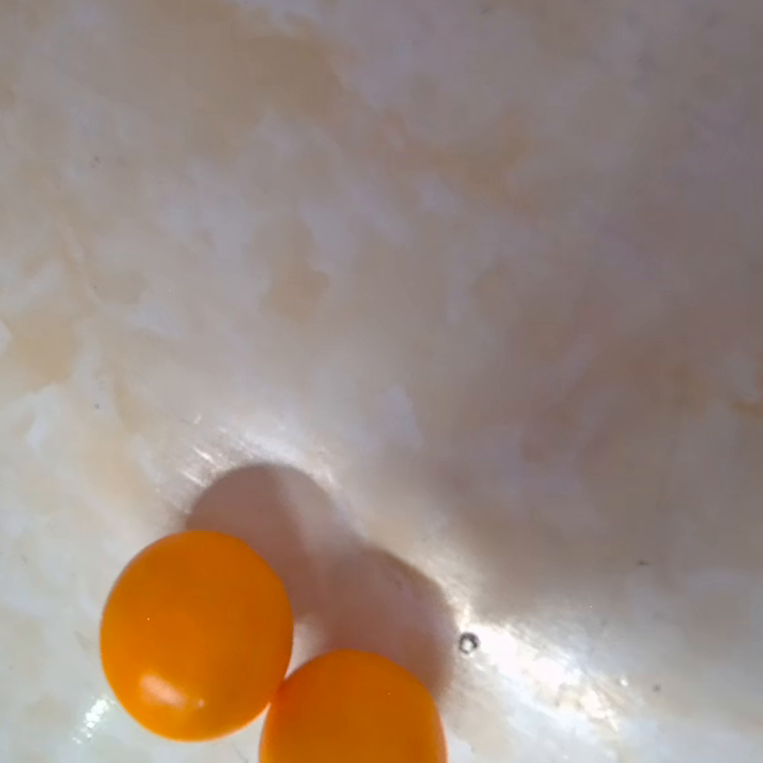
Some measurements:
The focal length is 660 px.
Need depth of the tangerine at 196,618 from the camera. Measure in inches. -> 4.1 in
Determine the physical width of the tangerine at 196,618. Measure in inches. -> 1.2 in
